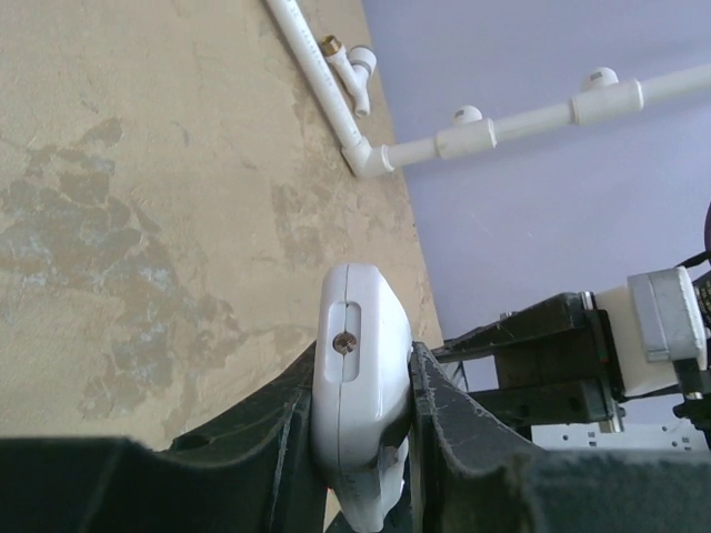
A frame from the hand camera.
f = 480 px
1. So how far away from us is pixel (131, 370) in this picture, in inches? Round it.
11 inches or so.
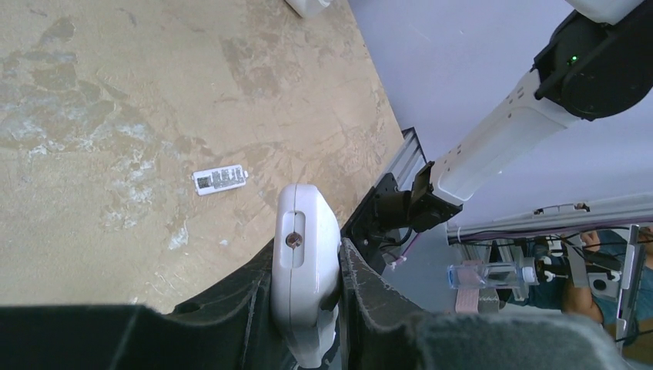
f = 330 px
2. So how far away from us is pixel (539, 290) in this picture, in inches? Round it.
55 inches or so.
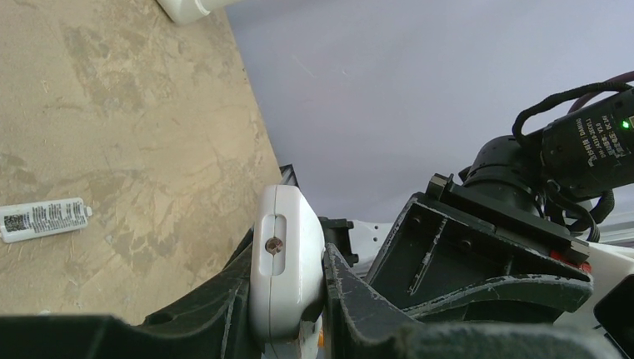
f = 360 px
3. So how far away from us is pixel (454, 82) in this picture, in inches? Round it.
27 inches or so.
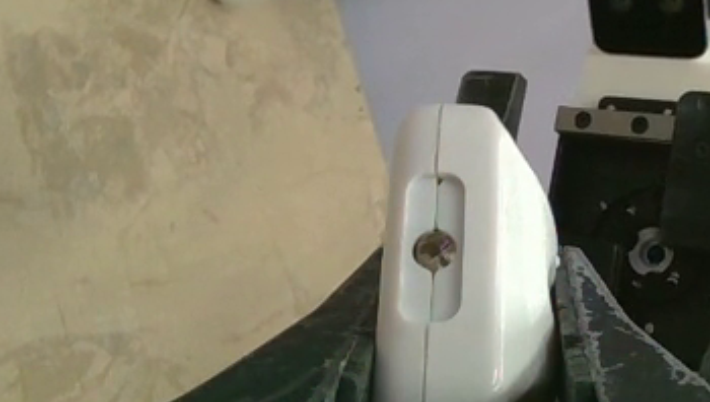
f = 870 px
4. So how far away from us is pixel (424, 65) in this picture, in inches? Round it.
31 inches or so.
